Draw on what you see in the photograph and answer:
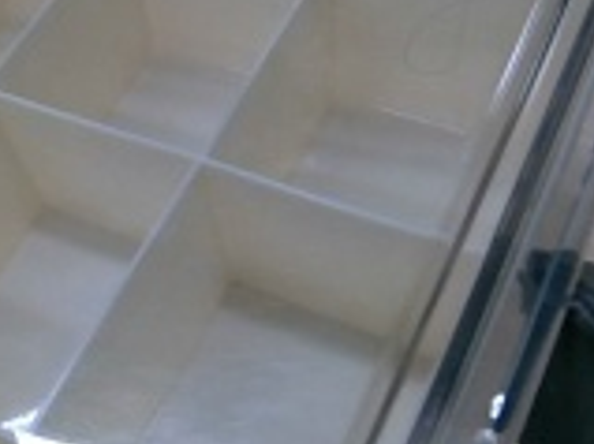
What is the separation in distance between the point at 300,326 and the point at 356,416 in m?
0.024

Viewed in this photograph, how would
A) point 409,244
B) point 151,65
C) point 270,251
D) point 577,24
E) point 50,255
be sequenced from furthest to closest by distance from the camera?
point 151,65, point 50,255, point 270,251, point 409,244, point 577,24

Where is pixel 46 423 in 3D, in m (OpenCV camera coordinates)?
(-0.043, 0.035, 0.134)

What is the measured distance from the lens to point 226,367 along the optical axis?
0.610 feet

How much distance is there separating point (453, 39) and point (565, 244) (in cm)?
11.3

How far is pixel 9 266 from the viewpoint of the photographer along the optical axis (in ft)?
0.658

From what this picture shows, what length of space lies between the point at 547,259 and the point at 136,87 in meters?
0.162

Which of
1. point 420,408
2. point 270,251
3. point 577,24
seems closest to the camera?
point 420,408

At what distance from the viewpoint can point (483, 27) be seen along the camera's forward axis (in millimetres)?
190

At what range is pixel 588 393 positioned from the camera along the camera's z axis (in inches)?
3.58

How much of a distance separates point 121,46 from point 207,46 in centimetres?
2.4

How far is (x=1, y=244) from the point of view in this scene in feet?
0.645

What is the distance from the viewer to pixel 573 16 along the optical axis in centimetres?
13.0

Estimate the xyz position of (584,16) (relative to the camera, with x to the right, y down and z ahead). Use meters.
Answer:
(0.040, -0.030, 0.129)

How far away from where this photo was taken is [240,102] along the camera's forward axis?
6.81 inches

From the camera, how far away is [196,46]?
0.226 meters

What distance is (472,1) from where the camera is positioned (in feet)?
0.610

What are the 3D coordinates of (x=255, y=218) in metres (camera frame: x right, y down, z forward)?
(-0.009, -0.001, 0.166)

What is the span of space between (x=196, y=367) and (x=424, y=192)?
0.070 metres

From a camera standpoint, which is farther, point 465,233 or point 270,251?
point 270,251

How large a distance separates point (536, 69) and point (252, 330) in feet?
0.296

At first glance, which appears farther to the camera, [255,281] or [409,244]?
[255,281]

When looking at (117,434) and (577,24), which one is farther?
(117,434)
